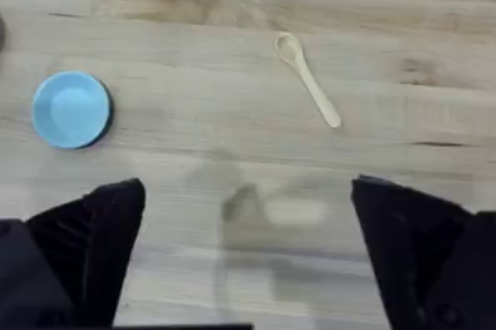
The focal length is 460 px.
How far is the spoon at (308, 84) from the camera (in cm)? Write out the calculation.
Physical size ≈ 11.0 cm
Opposite edges: (280, 33), (332, 127)
Size in pixels = √((332 − 280)² + (127 − 33)²) = 107 px
Depth = focal length × physical size / size in pixels = 460 × 11.0 / 107 = 47.3 cm
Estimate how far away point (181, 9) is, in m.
0.478
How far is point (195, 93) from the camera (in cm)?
46.9
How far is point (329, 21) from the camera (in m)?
0.471
